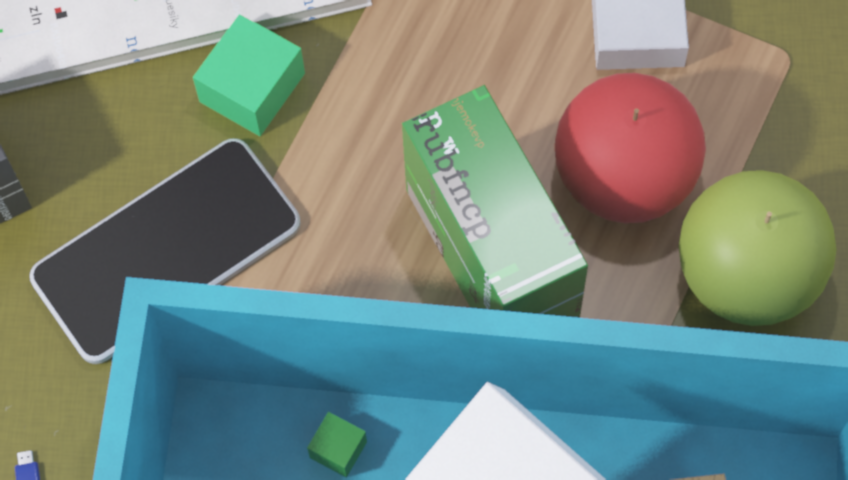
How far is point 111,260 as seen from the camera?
1.140m

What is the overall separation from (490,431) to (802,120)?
0.320 meters

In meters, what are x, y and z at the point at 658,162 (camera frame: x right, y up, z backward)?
(0.123, 0.041, -1.090)

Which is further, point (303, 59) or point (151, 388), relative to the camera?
point (303, 59)

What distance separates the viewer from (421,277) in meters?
1.142

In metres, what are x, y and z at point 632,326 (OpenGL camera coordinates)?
(0.101, -0.042, -1.003)

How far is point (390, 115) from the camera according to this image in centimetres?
117.8

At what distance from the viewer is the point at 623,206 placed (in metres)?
1.103

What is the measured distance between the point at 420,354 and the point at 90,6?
1.014ft

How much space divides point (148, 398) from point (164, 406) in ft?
0.161

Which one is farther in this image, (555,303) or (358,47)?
(358,47)

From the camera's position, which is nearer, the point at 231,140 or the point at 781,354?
the point at 781,354

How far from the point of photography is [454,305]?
3.726 ft

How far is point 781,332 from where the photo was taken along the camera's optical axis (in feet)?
3.703

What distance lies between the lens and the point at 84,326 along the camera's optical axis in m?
1.126

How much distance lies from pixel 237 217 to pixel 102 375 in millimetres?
114

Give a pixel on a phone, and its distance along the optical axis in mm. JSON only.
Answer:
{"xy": [166, 242], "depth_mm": 1143}

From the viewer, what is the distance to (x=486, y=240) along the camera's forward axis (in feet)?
3.448
